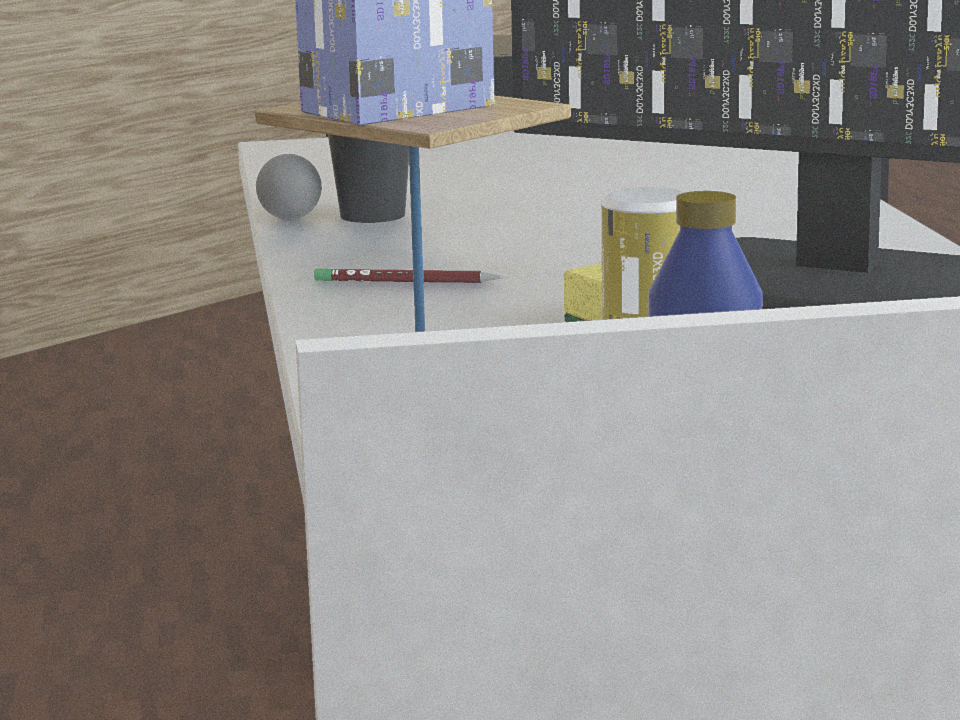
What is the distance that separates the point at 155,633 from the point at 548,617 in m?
2.026

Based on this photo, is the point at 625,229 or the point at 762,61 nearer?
the point at 625,229

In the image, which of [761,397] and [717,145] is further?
[717,145]

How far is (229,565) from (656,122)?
176.6cm

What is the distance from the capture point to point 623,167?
190.2cm

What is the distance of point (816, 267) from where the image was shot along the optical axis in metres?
1.469

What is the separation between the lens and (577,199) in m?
1.768

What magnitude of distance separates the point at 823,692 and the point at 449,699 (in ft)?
0.593

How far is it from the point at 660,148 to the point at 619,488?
112.8 cm

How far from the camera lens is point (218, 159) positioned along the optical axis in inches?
179.75

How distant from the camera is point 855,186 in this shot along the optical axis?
1.438m

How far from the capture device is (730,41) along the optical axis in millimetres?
1443

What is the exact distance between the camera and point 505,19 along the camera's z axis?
517.6cm

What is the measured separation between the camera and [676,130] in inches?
58.33

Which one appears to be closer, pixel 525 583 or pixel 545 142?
pixel 525 583

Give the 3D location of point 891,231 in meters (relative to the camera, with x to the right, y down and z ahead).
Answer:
(0.336, -0.105, 1.619)

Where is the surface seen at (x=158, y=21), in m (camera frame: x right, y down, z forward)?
(-0.709, -0.746, 4.372)

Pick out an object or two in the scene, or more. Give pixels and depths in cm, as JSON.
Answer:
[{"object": "pen", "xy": [403, 275], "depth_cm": 149.4}]
